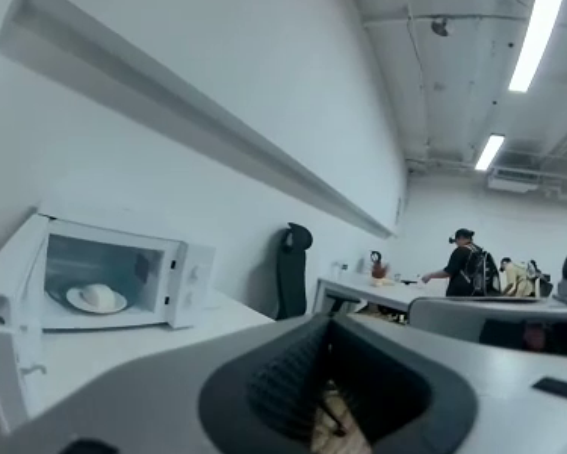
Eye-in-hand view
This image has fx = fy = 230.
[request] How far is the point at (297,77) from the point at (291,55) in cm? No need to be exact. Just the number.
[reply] 12
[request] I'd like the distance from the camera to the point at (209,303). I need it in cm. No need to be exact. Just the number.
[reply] 91
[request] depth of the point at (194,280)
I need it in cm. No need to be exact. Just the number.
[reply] 65
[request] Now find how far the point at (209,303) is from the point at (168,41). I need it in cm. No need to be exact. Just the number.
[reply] 91
